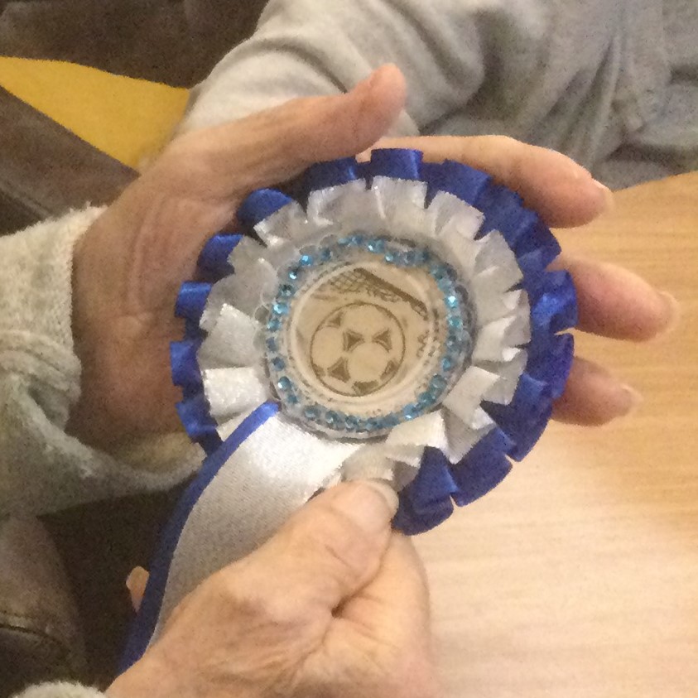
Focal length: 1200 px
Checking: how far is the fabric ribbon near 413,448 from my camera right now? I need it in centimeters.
about 27.7 cm
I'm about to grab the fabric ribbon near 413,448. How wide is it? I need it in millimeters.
about 89 mm
